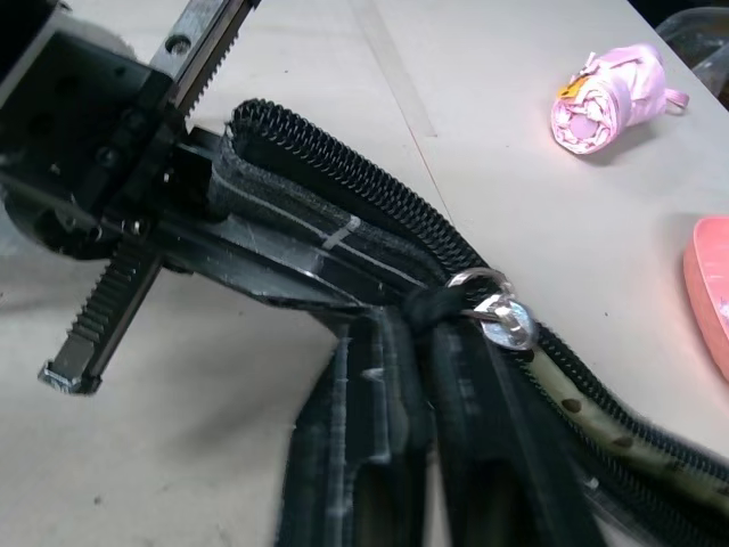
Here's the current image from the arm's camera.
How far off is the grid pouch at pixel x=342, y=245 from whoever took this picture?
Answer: It's 9.3 centimeters away.
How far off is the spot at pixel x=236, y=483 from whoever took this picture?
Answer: It's 17.4 centimeters away.
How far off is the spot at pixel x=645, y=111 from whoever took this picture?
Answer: It's 34.4 centimeters away.
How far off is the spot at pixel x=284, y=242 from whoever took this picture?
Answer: It's 9.6 centimeters away.
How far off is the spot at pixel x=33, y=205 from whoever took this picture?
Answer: It's 11.5 centimeters away.
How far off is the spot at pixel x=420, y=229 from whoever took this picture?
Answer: It's 9.1 centimeters away.
